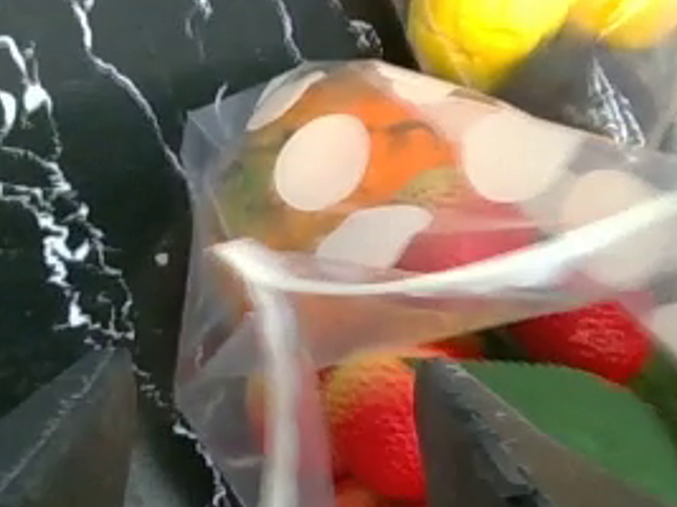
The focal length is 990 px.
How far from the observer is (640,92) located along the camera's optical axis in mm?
375

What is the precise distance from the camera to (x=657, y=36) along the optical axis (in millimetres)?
386

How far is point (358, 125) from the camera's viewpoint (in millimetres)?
266

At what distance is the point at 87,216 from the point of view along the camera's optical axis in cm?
34.4

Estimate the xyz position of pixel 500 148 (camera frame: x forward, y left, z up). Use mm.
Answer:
(238, -38, 25)

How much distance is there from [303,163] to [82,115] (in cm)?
12.2

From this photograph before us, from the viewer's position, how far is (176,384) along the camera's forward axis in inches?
13.22

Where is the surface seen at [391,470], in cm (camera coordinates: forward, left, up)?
(22.5, -1.2, -4.9)

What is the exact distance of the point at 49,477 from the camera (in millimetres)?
94

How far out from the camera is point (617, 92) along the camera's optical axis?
0.371 metres

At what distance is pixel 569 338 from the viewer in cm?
23.8

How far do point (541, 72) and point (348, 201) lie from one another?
0.148m

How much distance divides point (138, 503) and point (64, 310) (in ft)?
0.227

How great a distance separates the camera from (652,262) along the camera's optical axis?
0.580ft

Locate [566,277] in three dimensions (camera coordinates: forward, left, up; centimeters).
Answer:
(18.1, -4.1, -0.4)
